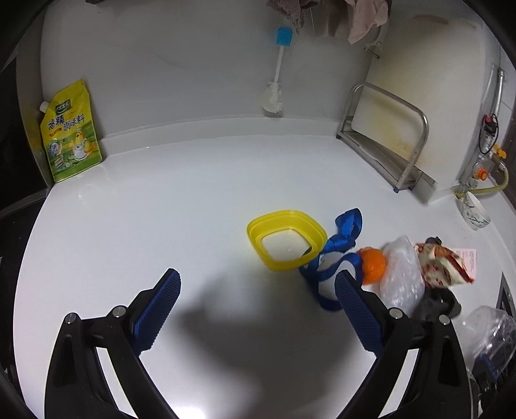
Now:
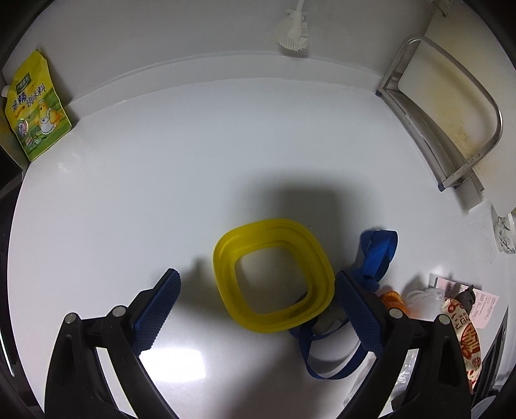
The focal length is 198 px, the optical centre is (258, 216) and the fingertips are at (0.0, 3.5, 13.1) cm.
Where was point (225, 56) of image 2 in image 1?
[226, 119]
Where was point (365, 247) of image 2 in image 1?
[340, 224]
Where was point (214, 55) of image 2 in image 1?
[218, 118]
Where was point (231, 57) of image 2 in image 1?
[230, 120]
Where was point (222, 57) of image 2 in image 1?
[223, 120]
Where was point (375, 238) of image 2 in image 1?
[344, 216]
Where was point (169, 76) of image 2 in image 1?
[183, 131]
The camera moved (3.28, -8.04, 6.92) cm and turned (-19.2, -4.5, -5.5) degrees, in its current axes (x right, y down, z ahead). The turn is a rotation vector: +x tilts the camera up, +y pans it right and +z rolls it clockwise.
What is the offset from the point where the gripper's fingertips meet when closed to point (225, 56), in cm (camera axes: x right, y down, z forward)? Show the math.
Match in image 1: (226, 119)
Lens distortion: too large to triangulate
Estimated depth ≈ 20.1 cm
Right of the camera ≈ -4.5 cm
Down from the camera ≈ -21.7 cm
From the fingertips = (right, down, depth) - fingertips = (-4.5, -21.7, 20.1) - (0.0, 3.5, 13.1) = (-4.5, -25.2, 7.0) cm
If I closed now, would that point be between the fingertips? no
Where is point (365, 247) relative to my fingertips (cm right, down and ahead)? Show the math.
Match in image 1: (340, 224)
Lens distortion: noticeable, but triangulation still works here
Corrected for the turn = (340, 224) rotated by (19.2, 4.5, 5.5) degrees = (365, 164)
Parallax in y = 164 - 247 = -83 px
Pixels from centre = 164 - 216 = -52 px
Depth = (focal length * move down - pixels from centre * move ahead) / parallax = (198 * (-8.04) - (-52) * 6.92) / (-83) = (-1591.92 - (-359.84)) / (-83) = -1232.08 / (-83) = 14.8 cm
Right of the camera ≈ 9.0 cm
Down from the camera ≈ 2.6 cm
From the fingertips = (right, down, depth) - fingertips = (9.0, 2.6, 14.8) - (0.0, 3.5, 13.1) = (9.0, -0.9, 1.7) cm
If I closed now, would that point be between the fingertips? no
